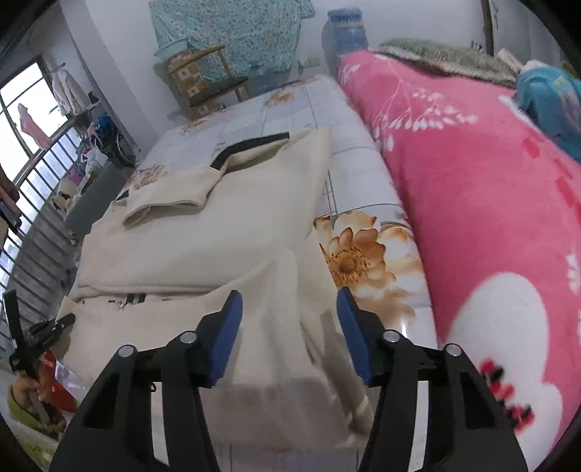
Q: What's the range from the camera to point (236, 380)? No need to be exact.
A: Approximately 14 centimetres
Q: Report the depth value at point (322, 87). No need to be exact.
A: Approximately 43 centimetres
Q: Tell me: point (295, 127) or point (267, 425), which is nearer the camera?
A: Point (267, 425)
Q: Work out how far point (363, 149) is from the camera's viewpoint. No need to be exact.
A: Approximately 24 centimetres
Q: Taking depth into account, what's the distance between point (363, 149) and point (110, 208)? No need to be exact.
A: Approximately 49 centimetres
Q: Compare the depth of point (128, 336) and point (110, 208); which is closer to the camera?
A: Point (128, 336)
